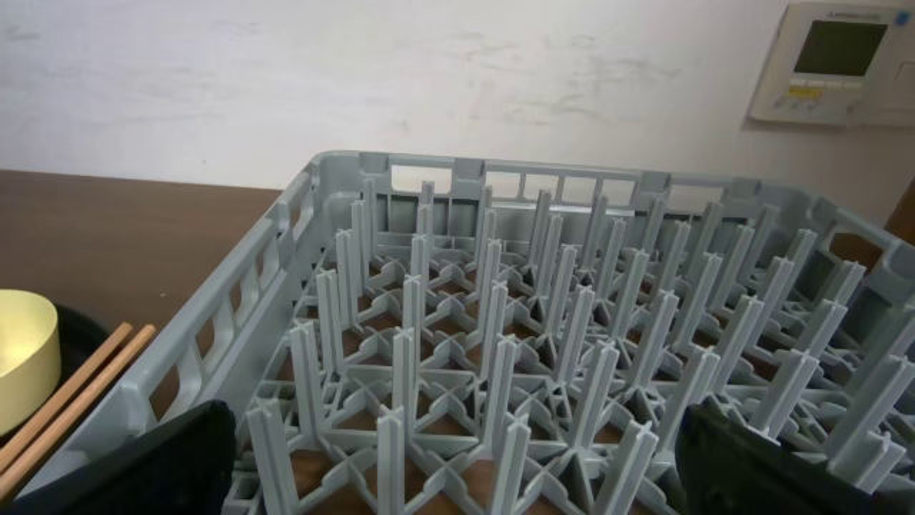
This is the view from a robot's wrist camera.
1. Measured only along the gripper's pointing direction, how far away from the fingertips is the yellow-green bowl at column 33, row 309?
A. 0.195 m
B. 0.359 m
A. 0.195 m
2. If I wanted my jaws lined up with the yellow-green bowl at column 33, row 309, how far would I slide sideways?
A. left 0.286 m
B. right 0.286 m
A. left 0.286 m
